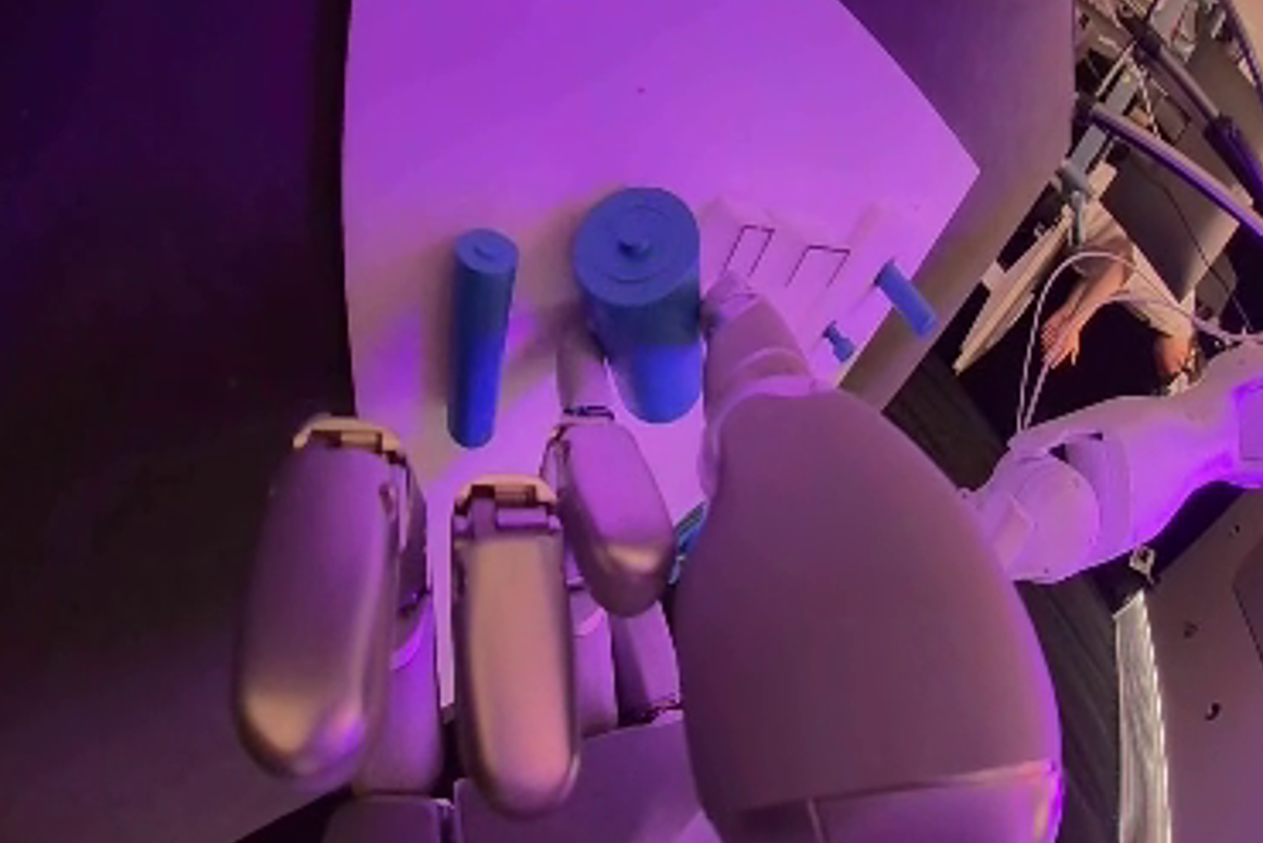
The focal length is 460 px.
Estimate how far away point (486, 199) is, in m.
0.092
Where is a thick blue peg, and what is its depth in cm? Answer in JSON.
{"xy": [643, 288], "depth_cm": 10.6}
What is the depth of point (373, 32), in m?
0.054
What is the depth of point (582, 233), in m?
0.108
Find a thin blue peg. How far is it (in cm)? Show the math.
Position in the image: (479, 336)
Edge pixels: (464, 444), (488, 231)
Size in the image = √((488 - 464)² + (444 - 231)²) = 214 px
Real size ≈ 4.7 cm
Depth = focal length · real size / size in the image = 460 · 4.7 / 214 = 10.1 cm
